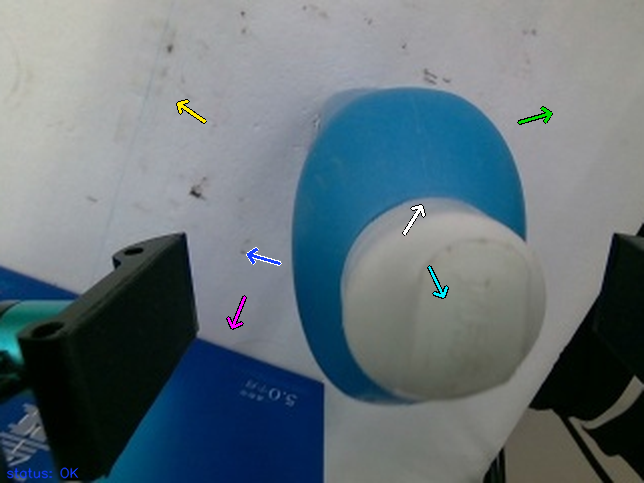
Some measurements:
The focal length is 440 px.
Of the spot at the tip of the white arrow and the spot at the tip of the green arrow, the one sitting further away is the spot at the tip of the green arrow.
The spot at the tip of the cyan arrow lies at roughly 2.3 inches from the camera.
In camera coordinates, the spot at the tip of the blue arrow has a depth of 10.4 inches.
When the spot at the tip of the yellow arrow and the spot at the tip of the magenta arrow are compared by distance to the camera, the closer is the spot at the tip of the yellow arrow.
